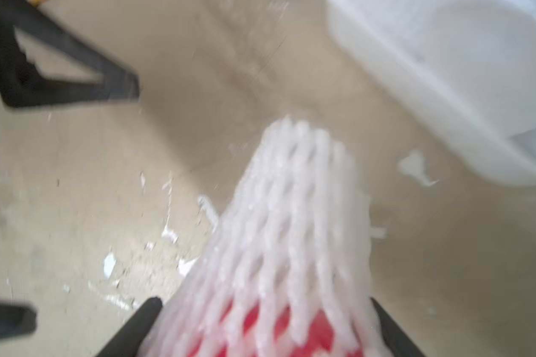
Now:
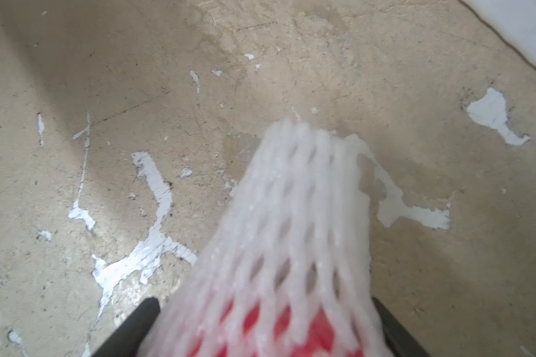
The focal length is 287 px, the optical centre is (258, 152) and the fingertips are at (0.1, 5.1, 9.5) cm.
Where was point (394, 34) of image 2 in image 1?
[352, 117]
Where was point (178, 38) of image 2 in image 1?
[221, 124]
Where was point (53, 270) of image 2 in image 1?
[155, 266]
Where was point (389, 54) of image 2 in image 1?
[349, 130]
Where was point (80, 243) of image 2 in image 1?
[169, 250]
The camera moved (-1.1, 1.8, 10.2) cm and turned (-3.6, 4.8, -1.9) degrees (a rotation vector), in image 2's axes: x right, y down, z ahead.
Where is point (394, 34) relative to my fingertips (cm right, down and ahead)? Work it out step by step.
Same point in image 1: (352, 117)
Lens distortion: small
Corrected for the turn = (352, 117) rotated by (3.6, -4.8, 1.9) degrees = (328, 102)
Shift in y = 102 − 34 = 68 px
Pixels from centre = 102 − 152 = -50 px
Depth = (focal length × move down − pixels from centre × move ahead) ÷ shift = (287 × 1.8 − (-50) × 10.2) ÷ 68 = (516.6 − (-510)) ÷ 68 = 1026.6 ÷ 68 = 15.1 cm
Right of the camera ≈ 7.2 cm
Down from the camera ≈ -5.8 cm
From the fingertips = (right, down, depth) − fingertips = (7.2, -5.8, 15.1) − (0.1, 5.1, 9.5) = (7.1, -10.9, 5.6) cm
Is that point where the fingertips would close? no
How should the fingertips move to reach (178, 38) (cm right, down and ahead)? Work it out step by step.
Same point in image 1: (221, 124)
Lens distortion: small
Corrected for the turn = (221, 124) rotated by (3.6, -4.8, 1.9) degrees = (197, 103)
Shift in y = 103 − 38 = 65 px
Pixels from centre = 103 − 152 = -49 px
Depth = (focal length × move down − pixels from centre × move ahead) ÷ shift = (287 × 1.8 − (-49) × 10.2) ÷ 65 = (516.6 − (-499.8)) ÷ 65 = 1016.4 ÷ 65 = 15.6 cm
Right of the camera ≈ -4.4 cm
Down from the camera ≈ -5.8 cm
From the fingertips = (right, down, depth) − fingertips = (-4.4, -5.8, 15.6) − (0.1, 5.1, 9.5) = (-4.5, -10.9, 6.1) cm
Is that point where the fingertips would close? no
